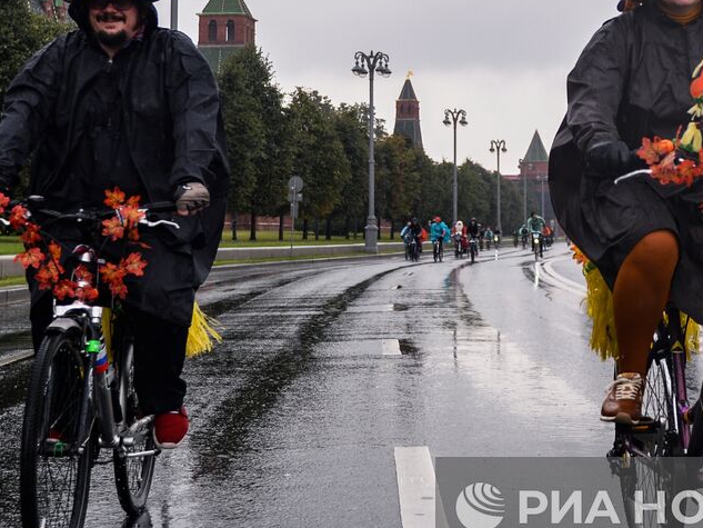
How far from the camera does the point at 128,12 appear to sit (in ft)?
14.4

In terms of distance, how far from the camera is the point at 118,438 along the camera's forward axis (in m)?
4.26

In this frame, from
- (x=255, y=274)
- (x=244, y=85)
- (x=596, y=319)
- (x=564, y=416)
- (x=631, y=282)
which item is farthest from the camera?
(x=244, y=85)

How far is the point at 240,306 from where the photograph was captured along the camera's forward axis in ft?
55.8

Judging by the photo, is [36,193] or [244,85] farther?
[244,85]

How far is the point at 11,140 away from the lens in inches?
166

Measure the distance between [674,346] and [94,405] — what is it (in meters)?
1.89

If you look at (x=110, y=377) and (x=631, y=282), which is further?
(x=110, y=377)

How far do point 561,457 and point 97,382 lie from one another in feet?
7.85

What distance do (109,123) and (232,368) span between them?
5243mm

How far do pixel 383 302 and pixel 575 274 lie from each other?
12.4 metres

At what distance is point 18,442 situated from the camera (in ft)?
20.7

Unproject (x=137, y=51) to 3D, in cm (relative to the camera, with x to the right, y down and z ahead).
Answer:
(-77, -77, 442)

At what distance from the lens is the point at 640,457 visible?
376cm

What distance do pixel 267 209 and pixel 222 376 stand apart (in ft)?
188

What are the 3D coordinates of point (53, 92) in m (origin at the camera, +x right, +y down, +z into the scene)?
(-1.06, -0.62, 4.41)

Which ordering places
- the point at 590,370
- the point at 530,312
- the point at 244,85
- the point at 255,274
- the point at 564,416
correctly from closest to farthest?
the point at 564,416 → the point at 590,370 → the point at 530,312 → the point at 255,274 → the point at 244,85

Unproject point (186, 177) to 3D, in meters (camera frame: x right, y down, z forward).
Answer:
(-0.55, -0.29, 4.08)

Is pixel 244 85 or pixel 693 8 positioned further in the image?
pixel 244 85

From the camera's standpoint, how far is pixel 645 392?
380 centimetres

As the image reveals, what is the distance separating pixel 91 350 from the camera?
3993mm

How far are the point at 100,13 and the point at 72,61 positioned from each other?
0.21 m

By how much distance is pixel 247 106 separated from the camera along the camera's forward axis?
61562mm
